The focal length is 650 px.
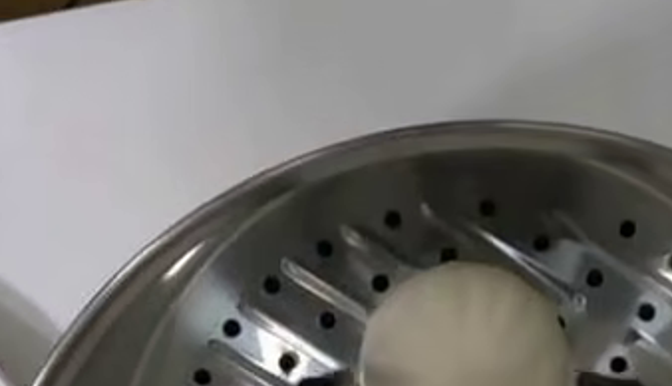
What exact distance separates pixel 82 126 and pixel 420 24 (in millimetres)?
208

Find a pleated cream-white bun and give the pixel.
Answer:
(464,355)

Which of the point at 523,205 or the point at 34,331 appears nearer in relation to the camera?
the point at 523,205

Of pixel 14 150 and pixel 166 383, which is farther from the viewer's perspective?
pixel 14 150

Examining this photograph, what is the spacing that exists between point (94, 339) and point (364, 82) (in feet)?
0.812

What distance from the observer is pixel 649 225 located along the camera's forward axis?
22.9 centimetres

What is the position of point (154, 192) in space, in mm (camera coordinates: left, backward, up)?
(106, -409, 0)

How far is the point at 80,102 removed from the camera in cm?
41.2

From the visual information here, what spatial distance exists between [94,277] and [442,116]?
0.231m

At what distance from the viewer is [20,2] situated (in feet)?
3.811

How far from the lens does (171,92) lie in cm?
40.6

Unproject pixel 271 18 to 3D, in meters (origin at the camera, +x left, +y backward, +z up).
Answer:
(0.036, -0.399, 0.101)

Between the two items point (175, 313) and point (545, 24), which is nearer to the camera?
point (175, 313)

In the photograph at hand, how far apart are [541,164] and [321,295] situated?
96mm

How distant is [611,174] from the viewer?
22.8 centimetres

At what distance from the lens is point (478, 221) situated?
0.238m

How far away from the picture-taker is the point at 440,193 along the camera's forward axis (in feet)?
0.782

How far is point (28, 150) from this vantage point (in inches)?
16.38
